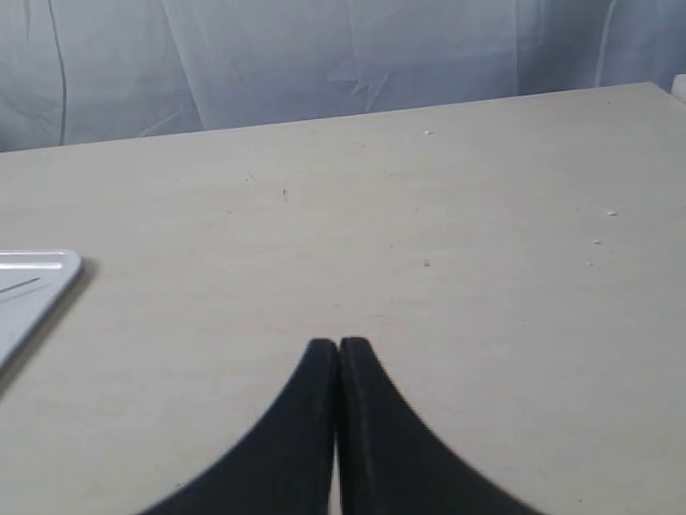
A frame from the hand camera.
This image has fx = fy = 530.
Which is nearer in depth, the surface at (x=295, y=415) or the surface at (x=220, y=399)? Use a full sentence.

Between the surface at (x=295, y=415) and the surface at (x=220, y=399), the one more in the foreground is the surface at (x=295, y=415).

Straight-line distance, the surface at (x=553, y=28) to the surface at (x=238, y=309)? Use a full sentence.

The direct distance between the surface at (x=553, y=28) and the surface at (x=238, y=309) works out to 58.5 cm.

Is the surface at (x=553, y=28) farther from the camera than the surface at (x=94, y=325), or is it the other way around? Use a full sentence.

In this photo, of the surface at (x=553, y=28) and the surface at (x=94, y=325), the more distant one is the surface at (x=553, y=28).

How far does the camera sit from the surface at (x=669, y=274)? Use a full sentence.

Along the camera's viewing axis, the surface at (x=669, y=274) is 37.1 cm out.

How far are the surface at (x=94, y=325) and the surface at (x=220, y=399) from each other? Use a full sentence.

Measured in 3D, the distance from the surface at (x=94, y=325) to the surface at (x=220, y=399) is 13.5 cm.

